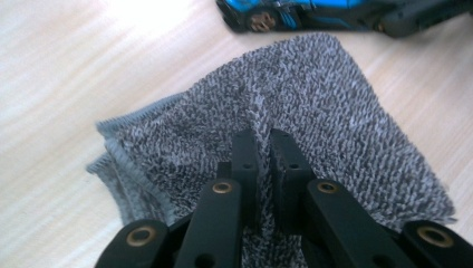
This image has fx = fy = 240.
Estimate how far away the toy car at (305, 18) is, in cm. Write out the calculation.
True size ≈ 14.2 cm
Opposite edges: (223, 18), (449, 18)
Apparent size = 449 − 223 = 226 px
Depth = focal length × true size ÷ apparent size = 240 × 14.2 ÷ 226 = 15.1 cm
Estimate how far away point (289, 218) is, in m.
0.08
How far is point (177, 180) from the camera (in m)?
0.10
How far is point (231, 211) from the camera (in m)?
0.06
